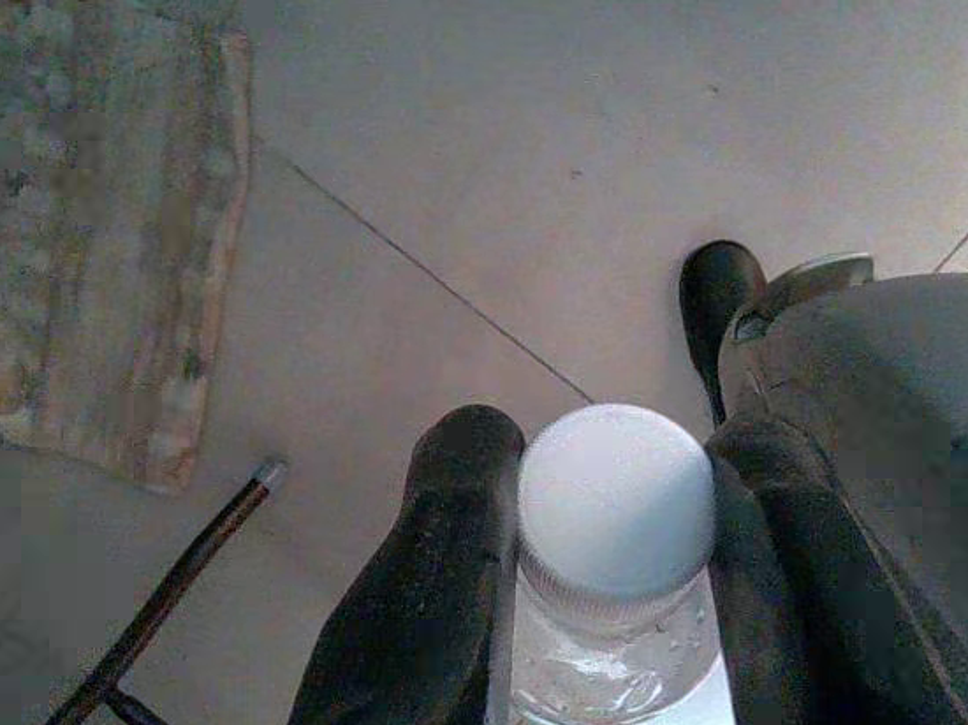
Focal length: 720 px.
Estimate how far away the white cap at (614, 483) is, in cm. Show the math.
Physical size ≈ 2.7 cm
Endpoints: (610, 406), (622, 608)
Size in the image = √((622 - 610)² + (608 - 406)²) = 202 px
Distance from the camera = focal length × physical size / size in the image = 720 × 2.7 / 202 = 9.6 cm
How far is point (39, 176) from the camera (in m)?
0.65
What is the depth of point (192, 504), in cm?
71.6
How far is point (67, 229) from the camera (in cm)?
66.1
